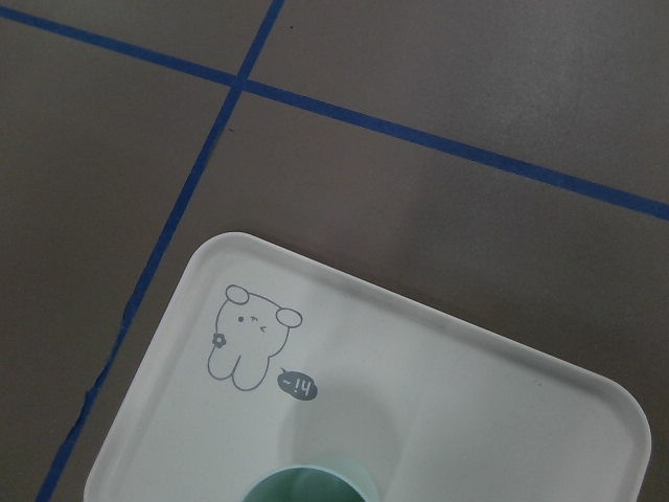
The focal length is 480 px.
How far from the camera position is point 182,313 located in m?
0.346

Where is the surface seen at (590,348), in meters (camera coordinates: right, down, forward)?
(0.160, 0.062, 0.302)

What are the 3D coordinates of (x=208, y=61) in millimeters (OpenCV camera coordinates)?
(-103, -153, 391)

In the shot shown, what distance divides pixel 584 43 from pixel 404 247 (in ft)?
0.643

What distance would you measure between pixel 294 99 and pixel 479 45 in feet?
0.470

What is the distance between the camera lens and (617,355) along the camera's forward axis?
0.980 feet

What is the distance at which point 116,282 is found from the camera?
1.193ft

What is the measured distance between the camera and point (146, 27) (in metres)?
0.408

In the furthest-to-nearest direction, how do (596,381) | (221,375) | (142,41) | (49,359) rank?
(142,41)
(49,359)
(221,375)
(596,381)

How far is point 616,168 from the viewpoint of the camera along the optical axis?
12.67 inches

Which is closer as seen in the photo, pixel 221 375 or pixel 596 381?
pixel 596 381

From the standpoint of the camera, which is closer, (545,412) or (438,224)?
(545,412)

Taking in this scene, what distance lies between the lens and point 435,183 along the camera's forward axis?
33.9 cm

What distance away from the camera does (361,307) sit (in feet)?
1.067

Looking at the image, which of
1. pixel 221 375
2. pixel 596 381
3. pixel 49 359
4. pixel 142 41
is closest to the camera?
pixel 596 381

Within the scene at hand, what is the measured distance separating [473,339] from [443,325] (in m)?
0.020

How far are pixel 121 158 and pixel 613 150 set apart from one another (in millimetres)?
363

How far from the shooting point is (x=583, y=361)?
301 millimetres

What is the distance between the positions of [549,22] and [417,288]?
0.714ft

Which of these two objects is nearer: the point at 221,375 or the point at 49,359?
the point at 221,375

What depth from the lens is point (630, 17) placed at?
1.121 ft

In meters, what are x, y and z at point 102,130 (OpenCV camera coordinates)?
(-0.189, -0.097, 0.394)

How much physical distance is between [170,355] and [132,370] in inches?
1.29
